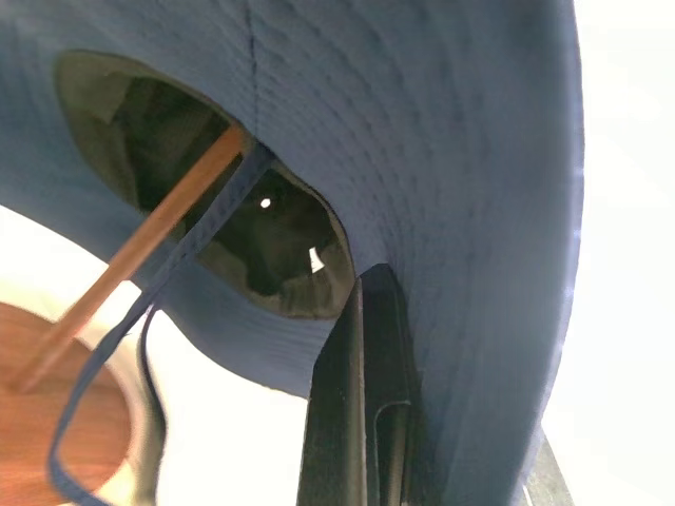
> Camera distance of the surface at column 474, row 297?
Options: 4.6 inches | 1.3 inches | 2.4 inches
2.4 inches
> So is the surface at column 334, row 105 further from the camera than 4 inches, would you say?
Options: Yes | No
No
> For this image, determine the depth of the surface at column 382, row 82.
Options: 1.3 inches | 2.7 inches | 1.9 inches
2.7 inches
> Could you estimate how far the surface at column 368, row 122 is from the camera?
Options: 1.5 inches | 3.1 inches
3.1 inches
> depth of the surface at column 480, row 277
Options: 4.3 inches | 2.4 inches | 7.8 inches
2.4 inches
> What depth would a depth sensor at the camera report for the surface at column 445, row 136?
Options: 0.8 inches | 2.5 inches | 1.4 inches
2.5 inches
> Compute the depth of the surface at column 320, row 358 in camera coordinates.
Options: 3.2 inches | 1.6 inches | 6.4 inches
3.2 inches
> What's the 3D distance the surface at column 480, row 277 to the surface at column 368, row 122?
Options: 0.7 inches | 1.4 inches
1.4 inches
